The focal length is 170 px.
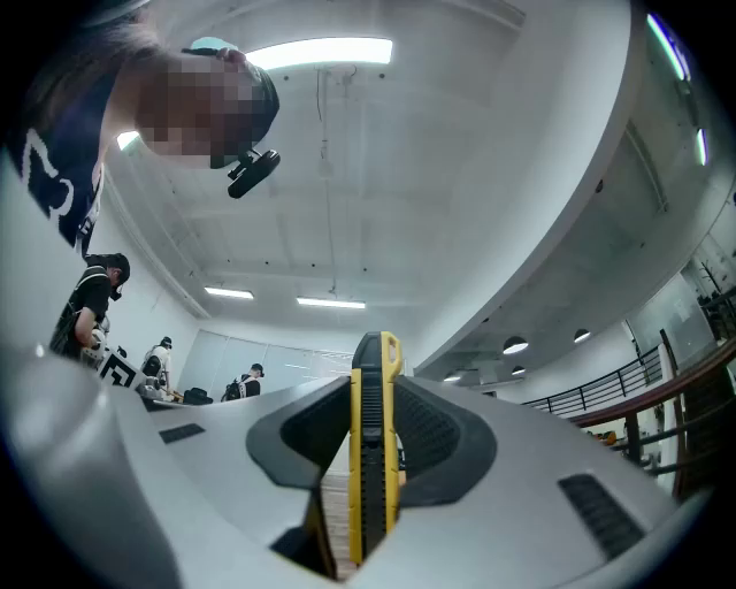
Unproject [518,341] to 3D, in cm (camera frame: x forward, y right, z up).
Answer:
(262.9, 278.7, -89.3)

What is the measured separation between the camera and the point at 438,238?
2868mm

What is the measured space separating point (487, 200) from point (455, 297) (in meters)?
1.270

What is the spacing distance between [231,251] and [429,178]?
419.9cm

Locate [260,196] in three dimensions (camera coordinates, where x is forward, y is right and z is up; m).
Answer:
(2.406, -1.820, 1.628)

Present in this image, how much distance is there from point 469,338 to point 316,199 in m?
5.964

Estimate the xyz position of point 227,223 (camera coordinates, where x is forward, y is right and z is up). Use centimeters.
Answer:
(276.0, -283.5, 139.2)

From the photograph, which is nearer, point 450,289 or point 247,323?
point 450,289

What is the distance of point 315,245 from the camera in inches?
124.84

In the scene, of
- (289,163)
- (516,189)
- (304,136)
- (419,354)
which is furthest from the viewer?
(419,354)

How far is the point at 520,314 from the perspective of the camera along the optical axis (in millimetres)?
4131

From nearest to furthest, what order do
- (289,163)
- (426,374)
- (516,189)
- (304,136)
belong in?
(516,189)
(304,136)
(289,163)
(426,374)

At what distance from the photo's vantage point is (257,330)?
3.784 m

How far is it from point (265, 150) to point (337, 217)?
1532 mm

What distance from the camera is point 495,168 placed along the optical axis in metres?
1.375

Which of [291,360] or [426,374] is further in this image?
[426,374]

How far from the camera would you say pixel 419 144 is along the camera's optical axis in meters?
1.798

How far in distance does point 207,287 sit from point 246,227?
60.94 inches

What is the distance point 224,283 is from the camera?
3894 mm

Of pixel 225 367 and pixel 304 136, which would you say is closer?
pixel 304 136

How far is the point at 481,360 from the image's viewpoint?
533.2 cm

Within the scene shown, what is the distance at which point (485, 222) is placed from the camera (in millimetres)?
1619

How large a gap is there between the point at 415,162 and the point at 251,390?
373.3 cm
